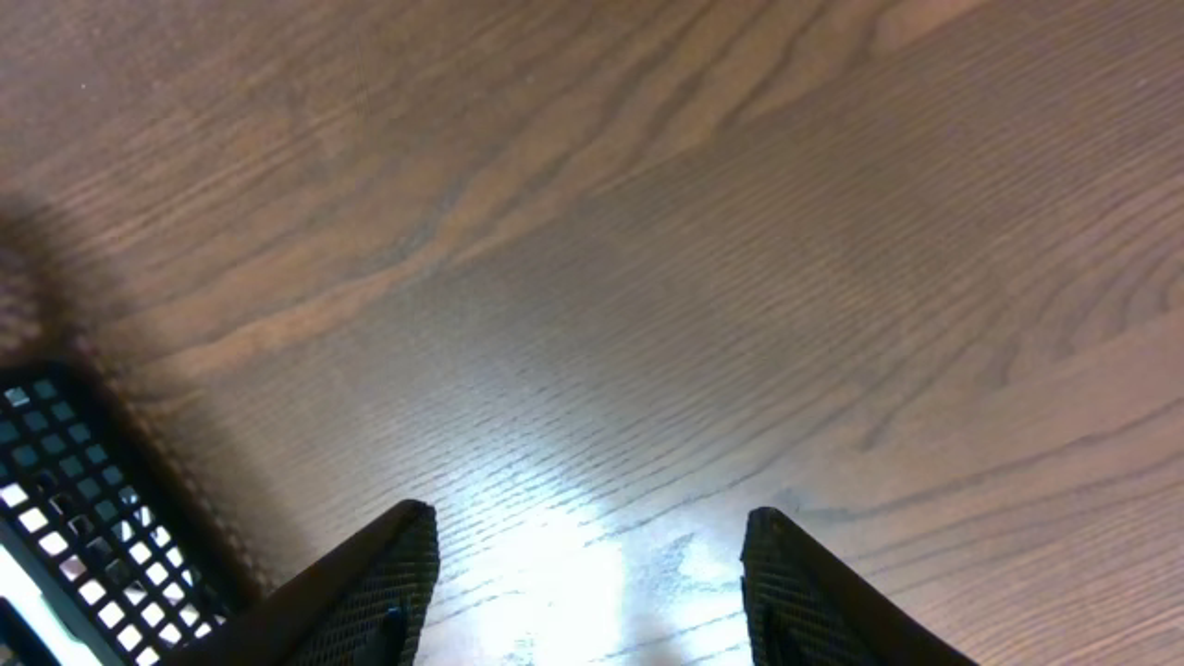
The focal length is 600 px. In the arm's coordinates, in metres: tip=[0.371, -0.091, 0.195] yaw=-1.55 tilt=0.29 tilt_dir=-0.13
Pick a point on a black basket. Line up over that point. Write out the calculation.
Black basket: at (108, 539)
Where the gripper would land: (570, 341)
Error right in the picture ≈ -0.202 m
Error up in the picture ≈ -0.080 m
Picture right, in the arm's axes = (cos(yaw), sin(yaw)) = (cos(-1.55), sin(-1.55)) = (0.021, -1.000)
Picture up, in the arm's axes = (-sin(yaw), cos(yaw)) = (1.000, 0.021)
Move = error right × picture right + error up × picture up = -0.202 × (0.021, -1.000) + (-0.080) × (1.000, 0.021) = (-0.084, 0.200) m
Goal = tip + move = (0.371, -0.091) + (-0.084, 0.200) = (0.287, 0.109) m
Length of the move = √((-0.084)² + 0.200²) = 0.217 m
Lined up to begin with (within 0.02 m)? 0.217 ≥ 0.02, so no
